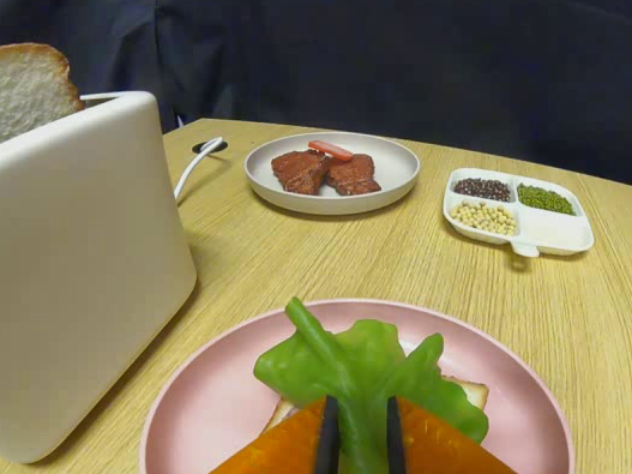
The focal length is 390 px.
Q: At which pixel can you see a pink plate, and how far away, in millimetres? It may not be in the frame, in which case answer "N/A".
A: (200, 419), 179 millimeters
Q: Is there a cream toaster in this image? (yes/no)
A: yes
